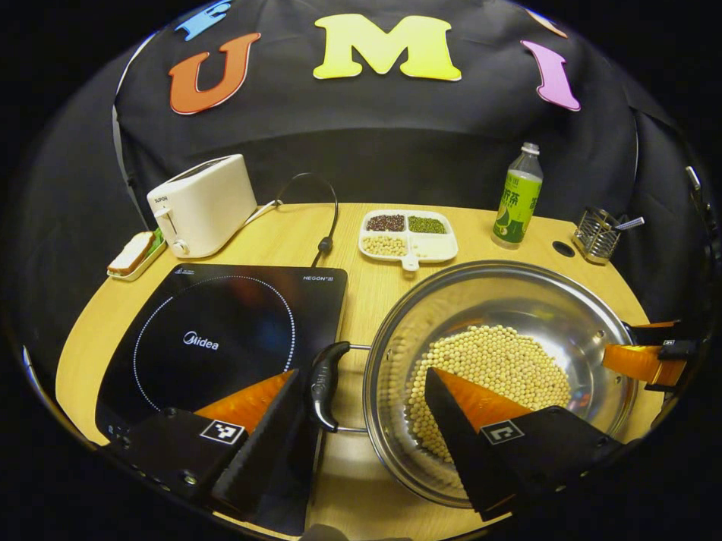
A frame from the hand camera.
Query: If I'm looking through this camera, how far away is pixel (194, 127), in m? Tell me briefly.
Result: I'd estimate 0.430 metres.
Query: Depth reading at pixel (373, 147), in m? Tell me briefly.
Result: It's about 0.498 metres away.
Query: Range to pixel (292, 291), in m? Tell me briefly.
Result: Roughly 0.251 metres from the viewpoint.
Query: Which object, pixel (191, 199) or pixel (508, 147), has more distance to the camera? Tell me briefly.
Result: The farther one is pixel (508, 147).
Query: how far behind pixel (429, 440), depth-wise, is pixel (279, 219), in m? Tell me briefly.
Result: 0.345 metres farther.
